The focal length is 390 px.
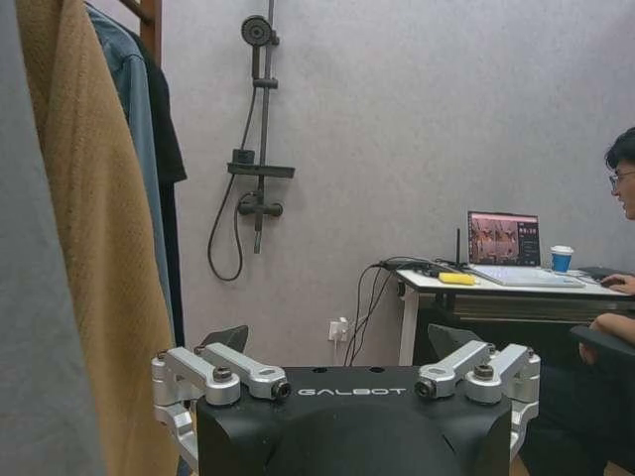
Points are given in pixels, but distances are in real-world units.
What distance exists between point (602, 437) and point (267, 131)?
5.015 ft

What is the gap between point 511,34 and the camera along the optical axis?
1.749 metres

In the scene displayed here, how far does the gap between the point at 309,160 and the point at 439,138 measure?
0.601 metres

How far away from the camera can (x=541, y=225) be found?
187.8 cm

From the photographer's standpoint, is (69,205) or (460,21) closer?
(69,205)

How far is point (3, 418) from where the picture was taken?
247 millimetres

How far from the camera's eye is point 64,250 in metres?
0.321

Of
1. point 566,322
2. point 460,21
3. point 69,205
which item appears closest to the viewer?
point 69,205

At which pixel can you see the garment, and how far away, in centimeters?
(171, 150), 58.9 centimeters

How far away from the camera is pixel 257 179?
5.590 ft

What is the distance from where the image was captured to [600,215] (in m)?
1.902

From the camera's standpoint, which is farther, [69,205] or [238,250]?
[238,250]

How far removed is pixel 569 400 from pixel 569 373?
0.077m

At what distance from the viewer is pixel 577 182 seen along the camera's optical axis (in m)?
1.870

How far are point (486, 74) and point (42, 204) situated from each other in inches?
75.39

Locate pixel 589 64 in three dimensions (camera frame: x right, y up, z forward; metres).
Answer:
(1.253, 0.829, 1.803)

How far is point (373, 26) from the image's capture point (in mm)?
1686

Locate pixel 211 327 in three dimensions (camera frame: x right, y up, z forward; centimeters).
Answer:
(-49.1, -38.4, 177.4)
